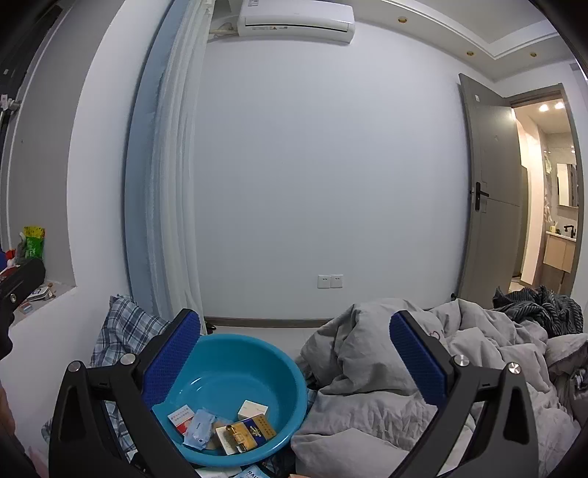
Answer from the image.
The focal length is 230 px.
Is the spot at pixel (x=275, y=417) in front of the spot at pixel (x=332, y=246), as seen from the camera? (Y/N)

Y

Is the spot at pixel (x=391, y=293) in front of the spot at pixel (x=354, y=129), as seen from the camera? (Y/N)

N

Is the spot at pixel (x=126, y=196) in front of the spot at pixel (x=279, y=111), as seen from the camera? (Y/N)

Y

